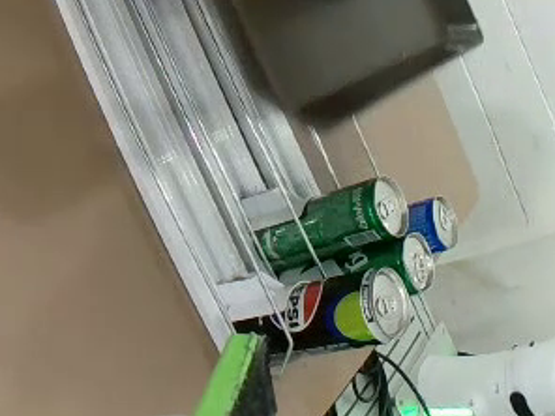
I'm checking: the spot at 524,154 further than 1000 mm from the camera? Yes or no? Yes
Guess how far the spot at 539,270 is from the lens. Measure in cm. The depth is 204.3 cm.
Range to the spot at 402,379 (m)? About 1.004 m.
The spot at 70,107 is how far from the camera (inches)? It's roughly 19.1 in from the lens.
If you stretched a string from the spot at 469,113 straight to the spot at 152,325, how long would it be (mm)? Around 1684 mm, point to point.
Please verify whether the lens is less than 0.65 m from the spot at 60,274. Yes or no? Yes
